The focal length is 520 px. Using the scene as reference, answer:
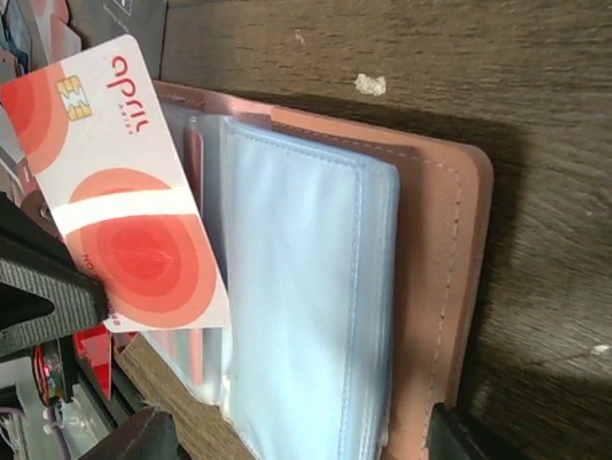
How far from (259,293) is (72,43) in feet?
0.613

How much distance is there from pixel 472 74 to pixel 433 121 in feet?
0.035

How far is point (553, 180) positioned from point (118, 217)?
0.122m

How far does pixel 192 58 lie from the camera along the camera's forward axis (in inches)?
6.37

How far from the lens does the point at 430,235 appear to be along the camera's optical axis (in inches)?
3.54

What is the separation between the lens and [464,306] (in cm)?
8.9

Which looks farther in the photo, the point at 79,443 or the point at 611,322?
the point at 79,443

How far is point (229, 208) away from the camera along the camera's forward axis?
140mm

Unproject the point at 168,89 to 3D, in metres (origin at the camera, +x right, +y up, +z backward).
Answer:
(-0.046, 0.047, -0.175)

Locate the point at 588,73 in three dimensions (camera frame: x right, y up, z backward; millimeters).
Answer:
(38, 21, -72)

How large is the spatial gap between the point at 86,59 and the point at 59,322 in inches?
3.36

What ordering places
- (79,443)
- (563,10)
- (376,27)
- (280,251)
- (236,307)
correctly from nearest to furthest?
(563,10) < (376,27) < (280,251) < (236,307) < (79,443)

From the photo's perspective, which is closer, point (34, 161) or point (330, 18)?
point (330, 18)

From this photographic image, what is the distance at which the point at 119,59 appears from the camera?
0.456 ft

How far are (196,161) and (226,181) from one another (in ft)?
0.062

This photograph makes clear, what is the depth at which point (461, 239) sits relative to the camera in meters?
0.086

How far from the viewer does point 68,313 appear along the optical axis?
0.168 m

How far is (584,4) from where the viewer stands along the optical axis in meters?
0.071

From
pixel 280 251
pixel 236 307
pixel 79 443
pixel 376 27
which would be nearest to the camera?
pixel 376 27

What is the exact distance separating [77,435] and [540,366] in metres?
0.413

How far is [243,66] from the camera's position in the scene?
140 mm

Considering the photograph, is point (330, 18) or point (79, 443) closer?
point (330, 18)

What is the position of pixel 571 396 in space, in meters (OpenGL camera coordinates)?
(0.041, -0.026, -0.081)
